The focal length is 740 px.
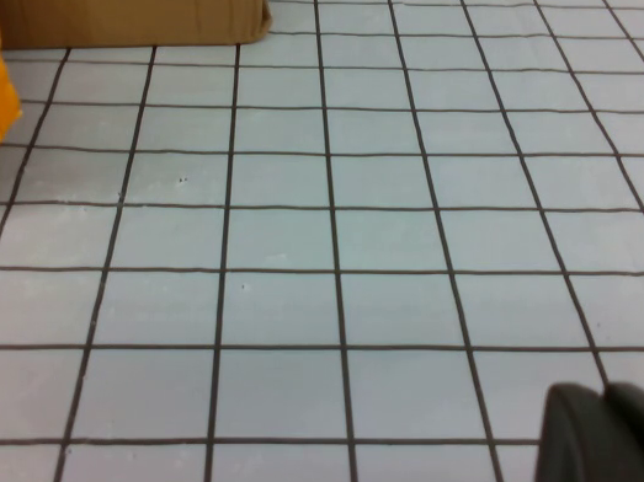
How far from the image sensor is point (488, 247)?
328 millimetres

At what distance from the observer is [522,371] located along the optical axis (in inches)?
11.17

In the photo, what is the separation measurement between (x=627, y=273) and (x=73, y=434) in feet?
0.76

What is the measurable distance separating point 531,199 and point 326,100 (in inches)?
4.68

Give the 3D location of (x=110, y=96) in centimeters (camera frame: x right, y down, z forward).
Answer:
(-11.0, -7.5, 38.5)

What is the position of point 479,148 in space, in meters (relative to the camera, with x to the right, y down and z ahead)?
(0.079, -0.046, 0.376)

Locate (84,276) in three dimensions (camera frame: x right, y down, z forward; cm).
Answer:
(-9.6, 1.4, 30.1)

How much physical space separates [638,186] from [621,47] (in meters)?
0.13

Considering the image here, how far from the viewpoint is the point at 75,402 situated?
0.26 m

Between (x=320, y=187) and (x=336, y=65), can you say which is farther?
(x=336, y=65)

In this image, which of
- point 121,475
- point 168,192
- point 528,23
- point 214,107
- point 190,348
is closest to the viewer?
point 121,475

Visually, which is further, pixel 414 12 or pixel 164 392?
pixel 414 12

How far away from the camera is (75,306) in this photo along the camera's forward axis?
11.40 inches

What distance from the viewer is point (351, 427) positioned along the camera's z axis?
0.26m

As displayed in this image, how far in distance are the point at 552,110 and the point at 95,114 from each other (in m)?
0.24

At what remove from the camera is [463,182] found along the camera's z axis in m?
0.36

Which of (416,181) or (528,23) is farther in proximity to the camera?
(528,23)

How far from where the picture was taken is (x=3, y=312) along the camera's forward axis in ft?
0.94

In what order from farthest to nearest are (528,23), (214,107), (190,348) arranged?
(528,23) > (214,107) > (190,348)

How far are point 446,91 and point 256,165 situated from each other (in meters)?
0.12

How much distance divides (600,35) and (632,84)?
52 mm

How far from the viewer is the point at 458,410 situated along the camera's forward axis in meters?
0.27

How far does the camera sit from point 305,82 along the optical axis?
406 mm
